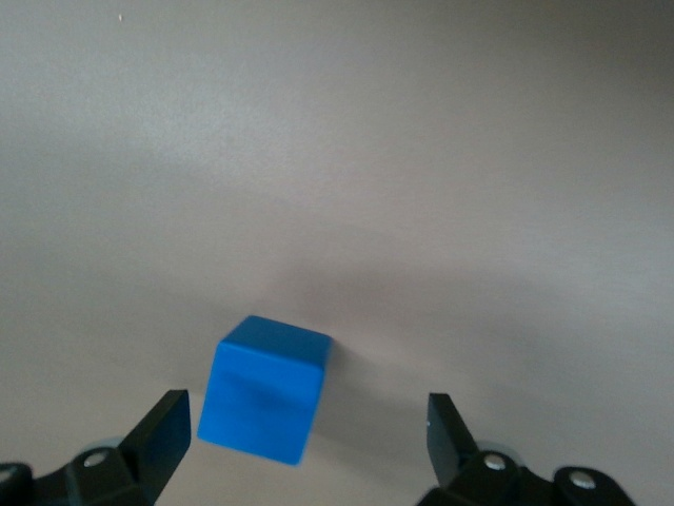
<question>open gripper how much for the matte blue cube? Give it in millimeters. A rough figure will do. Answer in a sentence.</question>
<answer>I'd say 49 millimeters.</answer>
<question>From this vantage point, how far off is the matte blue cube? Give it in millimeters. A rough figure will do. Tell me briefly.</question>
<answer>About 176 millimeters from the camera.</answer>
